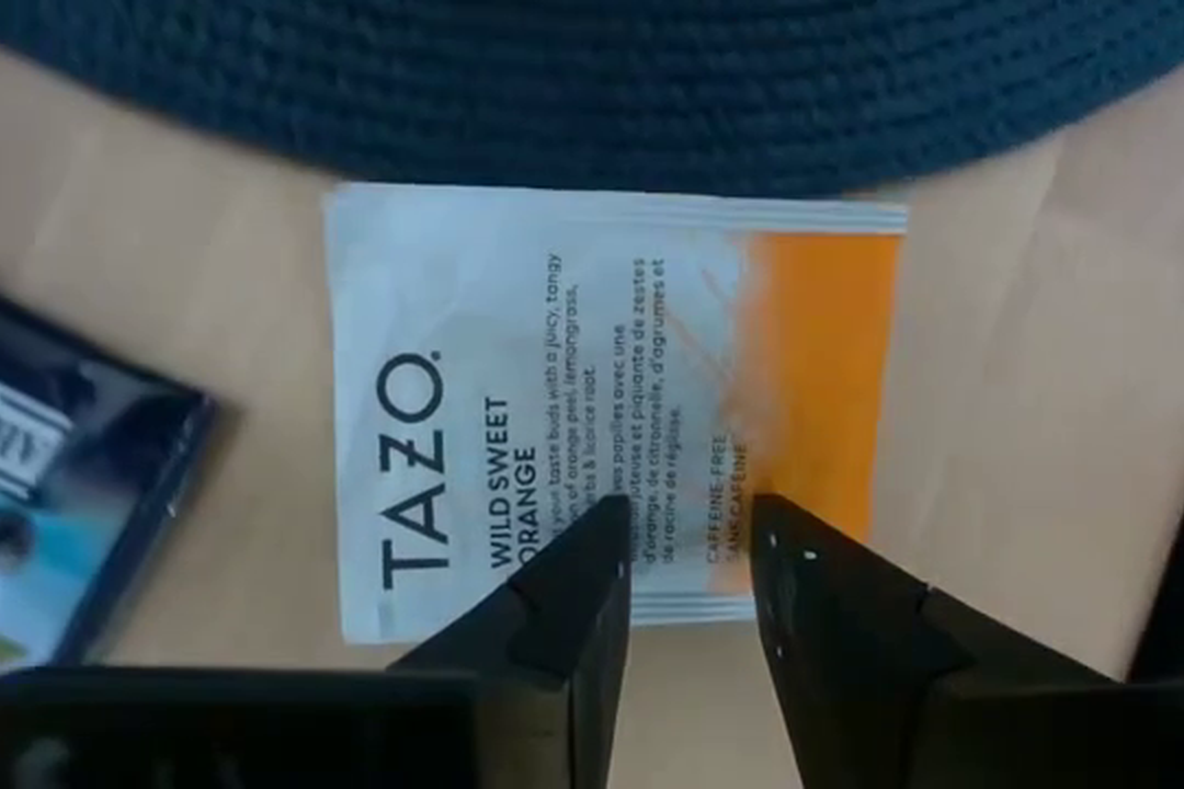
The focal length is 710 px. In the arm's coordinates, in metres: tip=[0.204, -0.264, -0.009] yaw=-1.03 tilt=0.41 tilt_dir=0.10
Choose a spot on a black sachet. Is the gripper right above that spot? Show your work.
Black sachet: pixel (5, 505)
Where the gripper would land: (667, 525)
Offset right in the picture ≈ -0.093 m
Offset up in the picture ≈ 0.004 m
Picture right, in the arm's axes = (cos(yaw), sin(yaw)) = (cos(-1.03), sin(-1.03)) = (0.515, -0.857)
Picture up, in the arm's axes = (-sin(yaw), cos(yaw)) = (0.857, 0.515)
Move = offset right × picture right + offset up × picture up = -0.093 × (0.515, -0.857) + 0.004 × (0.857, 0.515) = (-0.044, 0.082) m
New position = tip + move = (0.204, -0.264) + (-0.044, 0.082) = (0.160, -0.182) m
Length of the move = √((-0.044)² + 0.082²) = 0.093 m
Lined up (within 0.02 m)? 0.093 ≥ 0.02, so no
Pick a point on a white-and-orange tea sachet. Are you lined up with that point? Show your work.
White-and-orange tea sachet: pixel (551, 395)
Where the gripper would land: (667, 525)
Offset right in the picture ≈ -0.019 m
Offset up in the picture ≈ 0.019 m
Picture right, in the arm's axes = (cos(yaw), sin(yaw)) = (cos(-1.03), sin(-1.03)) = (0.515, -0.857)
Picture up, in the arm's axes = (-sin(yaw), cos(yaw)) = (0.857, 0.515)
Move = offset right × picture right + offset up × picture up = -0.019 × (0.515, -0.857) + 0.019 × (0.857, 0.515) = (0.006, 0.026) m
New position = tip + move = (0.204, -0.264) + (0.006, 0.026) = (0.210, -0.238) m
Length of the move = √(0.006² + 0.026²) = 0.027 m
Lined up (within 0.02 m)? 0.027 ≥ 0.02, so no
